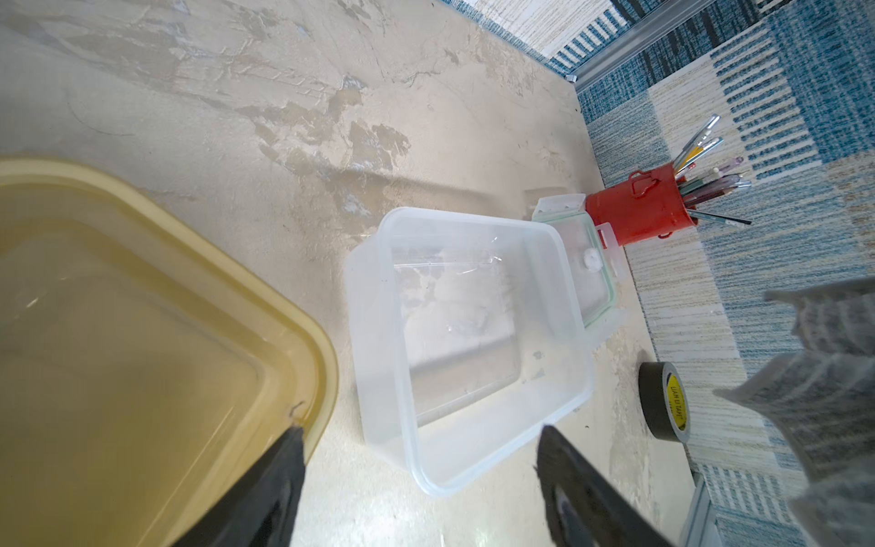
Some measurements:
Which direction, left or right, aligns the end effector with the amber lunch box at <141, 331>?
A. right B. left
B.
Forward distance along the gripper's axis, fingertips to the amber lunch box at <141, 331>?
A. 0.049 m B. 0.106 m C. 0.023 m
A.
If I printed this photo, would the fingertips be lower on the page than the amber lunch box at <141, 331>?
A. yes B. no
A.
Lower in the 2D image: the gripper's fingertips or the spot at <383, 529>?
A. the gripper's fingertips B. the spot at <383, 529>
B.
